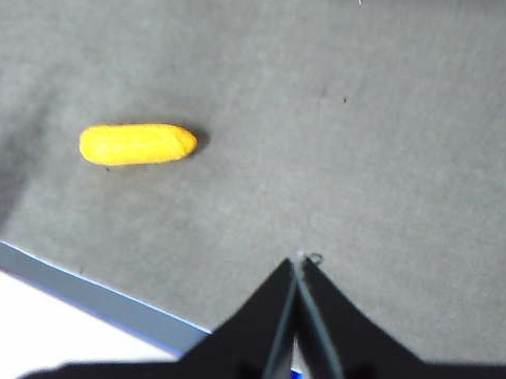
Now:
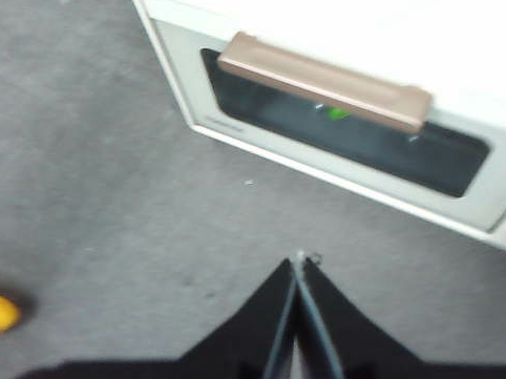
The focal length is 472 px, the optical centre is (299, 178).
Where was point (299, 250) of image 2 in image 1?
[418, 47]
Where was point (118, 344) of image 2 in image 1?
[277, 150]
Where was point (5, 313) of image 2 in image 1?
[187, 138]
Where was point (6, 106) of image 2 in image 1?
out of view
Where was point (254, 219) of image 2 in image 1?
[371, 31]
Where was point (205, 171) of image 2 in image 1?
[318, 2]
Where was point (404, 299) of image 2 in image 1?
out of view
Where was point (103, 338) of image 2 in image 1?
[265, 148]
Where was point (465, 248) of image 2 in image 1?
out of view
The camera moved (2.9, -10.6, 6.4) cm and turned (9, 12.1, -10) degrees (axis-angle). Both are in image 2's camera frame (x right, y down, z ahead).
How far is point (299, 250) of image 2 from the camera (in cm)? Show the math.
Match in image 1: (418, 47)
Lens distortion: small
With the camera's turn undone = (418, 47) rotated by (-9, -12.1, 10) degrees = (328, 140)
Shift in y = 140 - 250 = -110 px
Pixels from centre = 140 - 178 = -38 px
Depth = (focal length * move down - pixels from centre * move ahead) / shift = (472 * (-10.6) - (-38) * 6.4) / (-110) = (-5003.2 - (-243.2)) / (-110) = -4760 / (-110) = 43.3 cm
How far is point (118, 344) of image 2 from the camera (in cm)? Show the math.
Match in image 1: (277, 150)
Lens distortion: small
With the camera's turn undone = (277, 150) rotated by (-9, -12.1, 10) degrees = (174, 212)
Shift in y = 212 - 344 = -132 px
Pixels from centre = 212 - 178 = 34 px
Depth = (focal length * move down - pixels from centre * move ahead) / shift = (472 * (-10.6) - 34 * 6.4) / (-132) = (-5003.2 - 217.6) / (-132) = -5220.8 / (-132) = 39.6 cm
